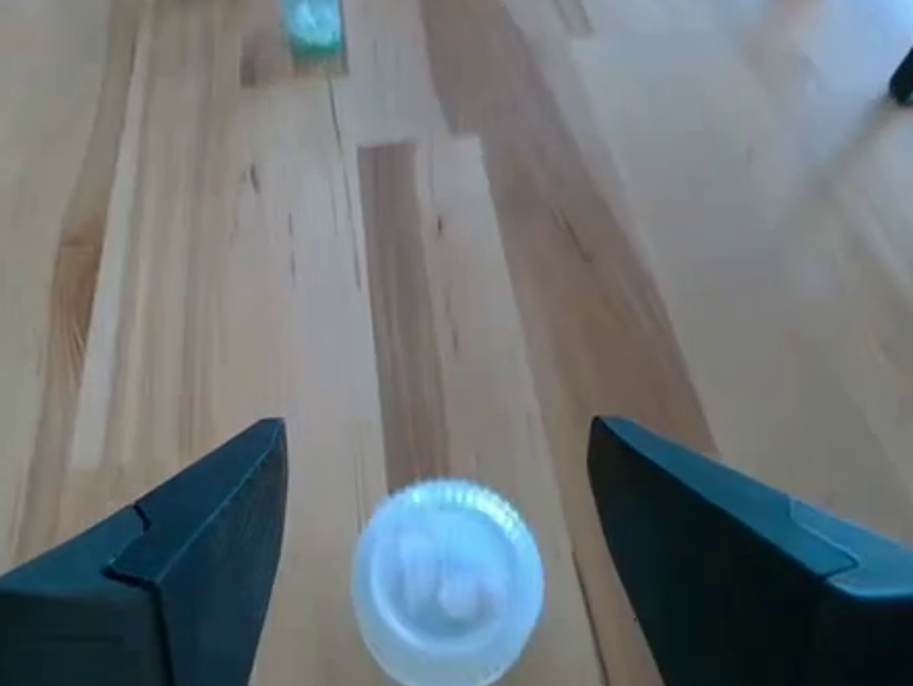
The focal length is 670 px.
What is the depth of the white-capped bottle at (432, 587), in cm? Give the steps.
Actual size ≈ 3.1 cm
Edge pixels: (352, 587), (544, 587)
Apparent size = 544 − 352 = 192 px
Depth = focal length × actual size ÷ apparent size = 670 × 3.1 ÷ 192 = 10.8 cm
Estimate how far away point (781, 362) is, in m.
0.190
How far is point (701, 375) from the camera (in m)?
0.189
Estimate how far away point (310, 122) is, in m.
0.250
